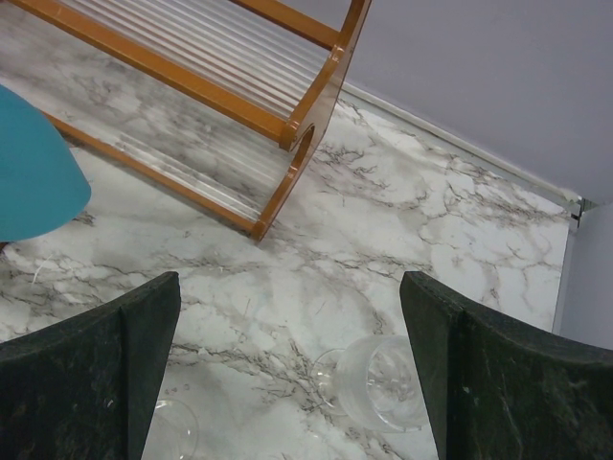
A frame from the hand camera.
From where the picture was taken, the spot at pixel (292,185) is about 0.453 m away.
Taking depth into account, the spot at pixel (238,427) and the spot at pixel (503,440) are 0.352 m apart.
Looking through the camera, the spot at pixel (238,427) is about 0.375 m away.
